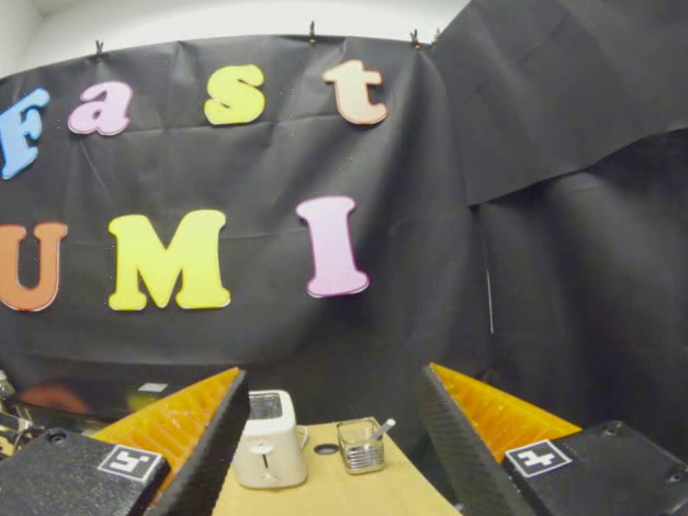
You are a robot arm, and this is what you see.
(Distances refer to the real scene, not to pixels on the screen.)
the spot at pixel x=384, y=325 to the spot at pixel x=222, y=179 straight line	68.4 centimetres.
the spot at pixel x=439, y=57 z-depth	107.1 centimetres.
depth at the spot at pixel x=363, y=433	59.8 centimetres.
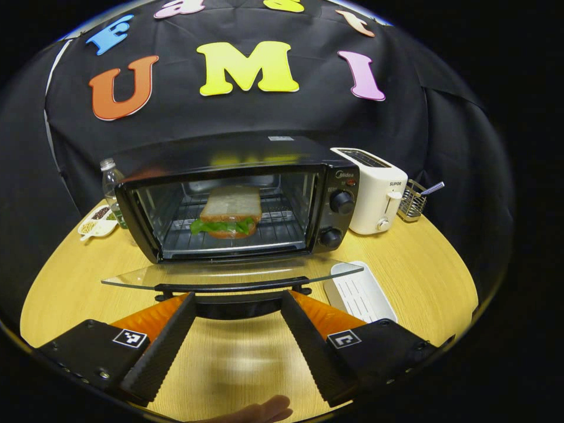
the spot at pixel x=163, y=243 to the spot at pixel x=329, y=189 straight line	27.6 centimetres.
the spot at pixel x=398, y=258 z-depth	32.6 centimetres.
depth at the spot at pixel x=163, y=243	26.3 centimetres.
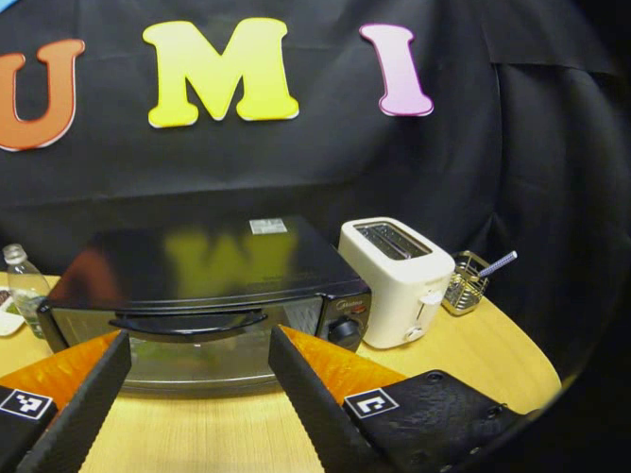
the spot at pixel x=332, y=191 to the spot at pixel x=51, y=190 straight line	66.4 centimetres.
the spot at pixel x=419, y=362 z-depth	40.2 centimetres.
depth at the spot at pixel x=137, y=389	27.4 centimetres.
